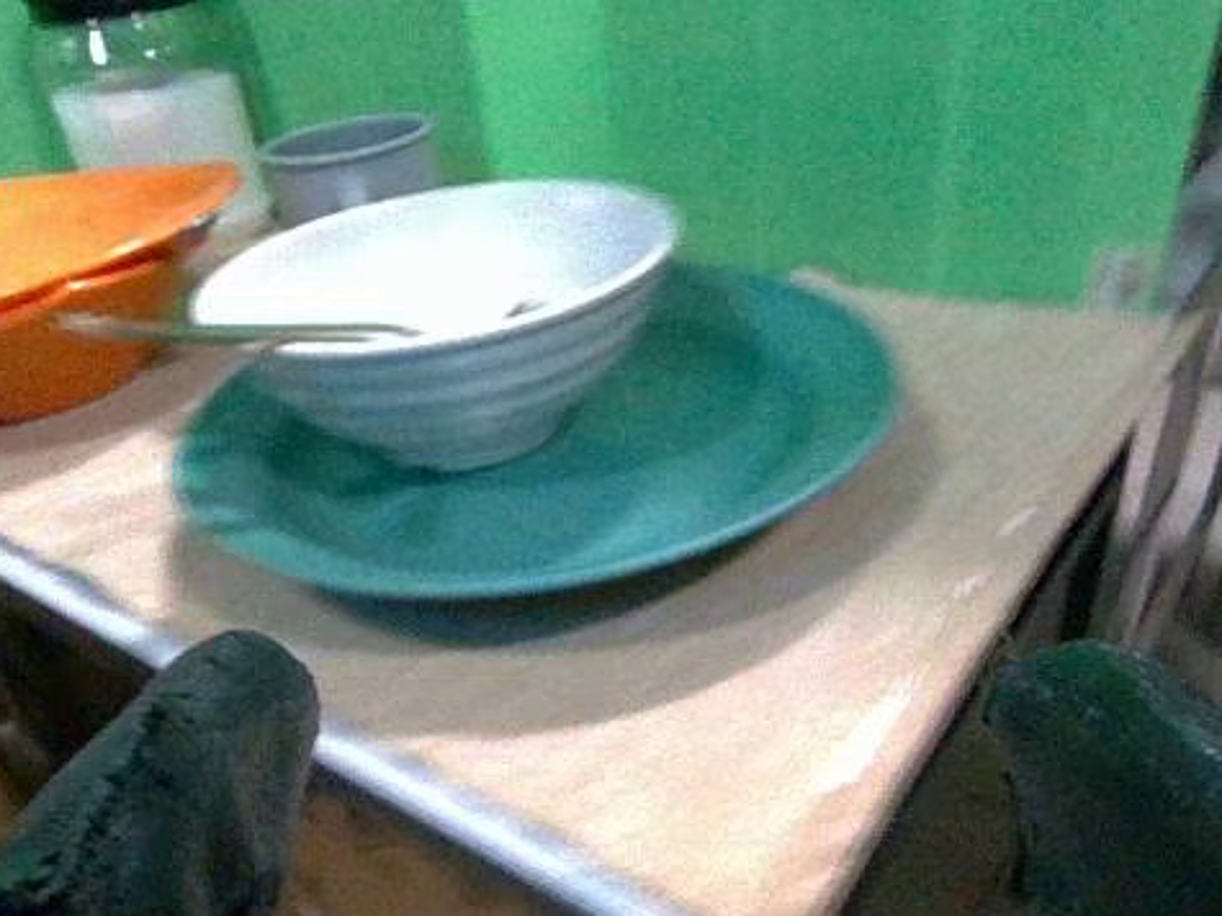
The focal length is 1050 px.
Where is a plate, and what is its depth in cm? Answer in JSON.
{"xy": [611, 438], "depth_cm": 34.7}
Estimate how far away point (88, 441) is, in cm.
42.4
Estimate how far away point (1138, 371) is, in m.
0.36
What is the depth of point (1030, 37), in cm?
36.3
